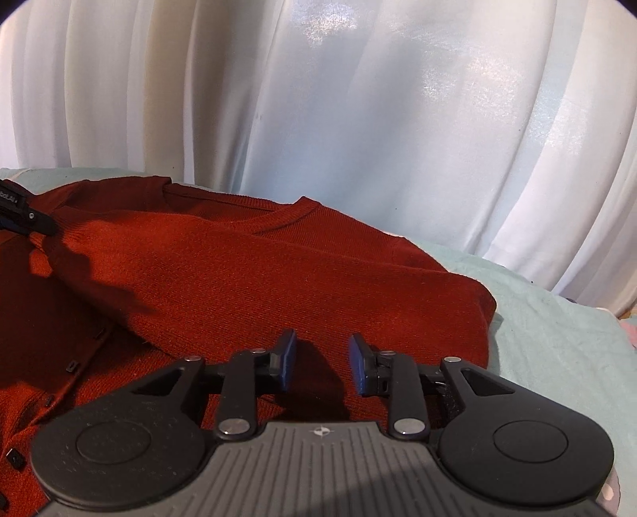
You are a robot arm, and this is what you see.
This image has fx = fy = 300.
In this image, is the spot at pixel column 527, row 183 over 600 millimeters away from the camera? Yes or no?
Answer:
no
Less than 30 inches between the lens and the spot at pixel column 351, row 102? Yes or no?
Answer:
yes
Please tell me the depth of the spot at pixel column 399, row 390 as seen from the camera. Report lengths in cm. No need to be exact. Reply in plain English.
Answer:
The camera sees the spot at pixel column 399, row 390 at a depth of 7 centimeters.
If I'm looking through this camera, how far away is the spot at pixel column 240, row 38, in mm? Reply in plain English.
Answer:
The spot at pixel column 240, row 38 appears at a camera distance of 265 millimeters.
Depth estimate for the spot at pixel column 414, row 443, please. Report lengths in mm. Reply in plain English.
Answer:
From where the picture was taken, the spot at pixel column 414, row 443 is about 51 millimeters away.
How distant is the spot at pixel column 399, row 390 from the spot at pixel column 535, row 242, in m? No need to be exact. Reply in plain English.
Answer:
The Euclidean distance from the spot at pixel column 535, row 242 to the spot at pixel column 399, row 390 measures 0.41 meters.
